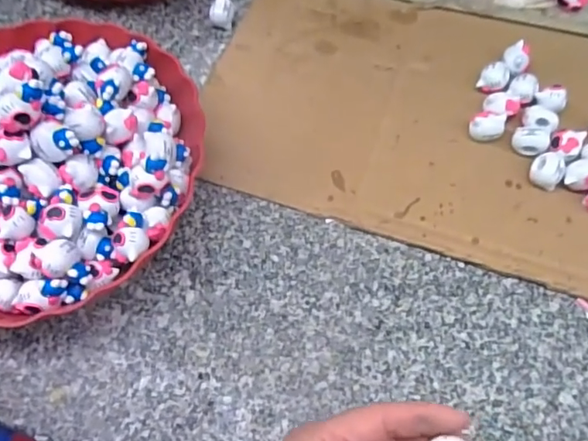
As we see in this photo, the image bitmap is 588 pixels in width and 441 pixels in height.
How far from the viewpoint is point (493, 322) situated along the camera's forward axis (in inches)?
13.91

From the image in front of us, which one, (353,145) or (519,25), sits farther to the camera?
(519,25)

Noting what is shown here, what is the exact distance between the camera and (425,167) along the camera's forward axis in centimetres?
40.2

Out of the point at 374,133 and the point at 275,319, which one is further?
the point at 374,133

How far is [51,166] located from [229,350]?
6.50 inches

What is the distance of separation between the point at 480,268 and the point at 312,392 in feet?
0.484

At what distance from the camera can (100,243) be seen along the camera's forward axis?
13.04 inches

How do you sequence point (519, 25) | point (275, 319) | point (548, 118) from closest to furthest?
point (275, 319), point (548, 118), point (519, 25)

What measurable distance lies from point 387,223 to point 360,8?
0.225 meters

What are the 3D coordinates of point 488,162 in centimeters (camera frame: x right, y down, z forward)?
(15.1, -4.5, 40.4)

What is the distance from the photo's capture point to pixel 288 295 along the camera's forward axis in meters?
0.360

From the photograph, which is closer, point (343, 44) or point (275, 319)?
point (275, 319)

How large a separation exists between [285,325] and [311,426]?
9.6cm

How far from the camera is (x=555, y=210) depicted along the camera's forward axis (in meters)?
0.386

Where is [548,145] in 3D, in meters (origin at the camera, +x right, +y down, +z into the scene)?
(0.191, -0.056, 0.392)

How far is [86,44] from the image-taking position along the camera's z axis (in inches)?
16.16

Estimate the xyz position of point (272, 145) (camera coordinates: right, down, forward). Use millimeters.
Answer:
(-17, -60, 412)

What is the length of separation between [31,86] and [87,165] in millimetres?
57

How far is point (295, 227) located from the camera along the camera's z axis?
38.4 centimetres

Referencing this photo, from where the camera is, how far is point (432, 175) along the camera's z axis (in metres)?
0.399

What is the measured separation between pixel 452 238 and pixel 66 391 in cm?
28.1

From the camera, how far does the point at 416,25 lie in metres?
0.471

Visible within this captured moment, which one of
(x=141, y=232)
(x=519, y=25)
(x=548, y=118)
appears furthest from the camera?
(x=519, y=25)
